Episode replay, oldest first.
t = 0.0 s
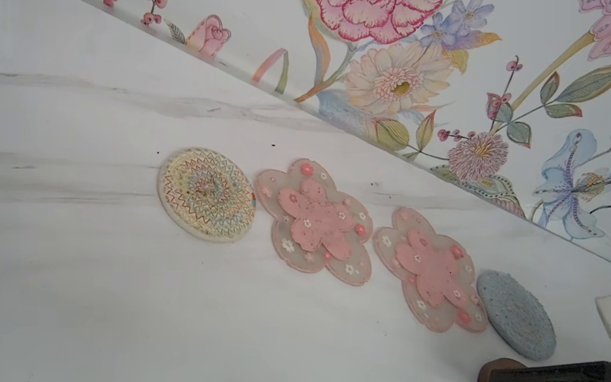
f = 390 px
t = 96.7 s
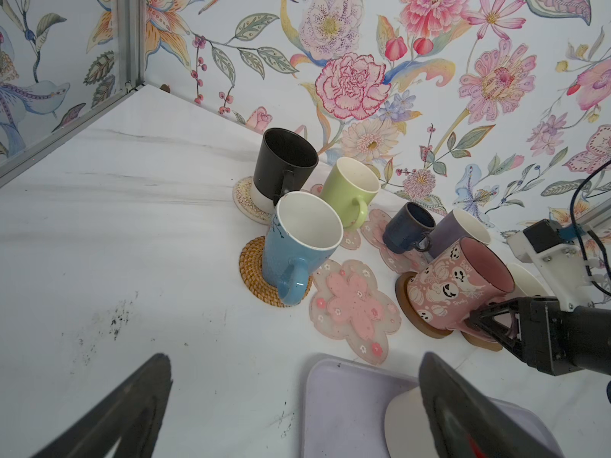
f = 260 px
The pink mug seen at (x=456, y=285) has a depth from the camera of 36.3 cm.
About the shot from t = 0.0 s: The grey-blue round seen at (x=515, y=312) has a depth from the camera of 53.9 cm.
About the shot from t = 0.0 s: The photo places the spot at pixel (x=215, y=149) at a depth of 42.2 cm.
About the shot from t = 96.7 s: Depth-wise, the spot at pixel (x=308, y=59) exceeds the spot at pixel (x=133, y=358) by 29.7 cm.
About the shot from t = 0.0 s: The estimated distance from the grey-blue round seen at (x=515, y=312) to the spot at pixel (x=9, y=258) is 55.6 cm.
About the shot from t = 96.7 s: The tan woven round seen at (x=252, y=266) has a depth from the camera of 34.4 cm.
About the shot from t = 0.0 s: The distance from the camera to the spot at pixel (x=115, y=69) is 40.8 cm.
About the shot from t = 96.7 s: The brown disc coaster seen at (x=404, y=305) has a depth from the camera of 42.5 cm.
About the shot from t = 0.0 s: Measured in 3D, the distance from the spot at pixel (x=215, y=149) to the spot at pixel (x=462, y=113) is 39.3 cm.
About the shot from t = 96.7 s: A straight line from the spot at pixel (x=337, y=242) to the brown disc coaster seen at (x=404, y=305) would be 21.4 cm long.
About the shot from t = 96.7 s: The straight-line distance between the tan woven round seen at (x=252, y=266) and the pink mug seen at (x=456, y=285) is 28.0 cm.
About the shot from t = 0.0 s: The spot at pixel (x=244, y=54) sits 55.5 cm from the camera.
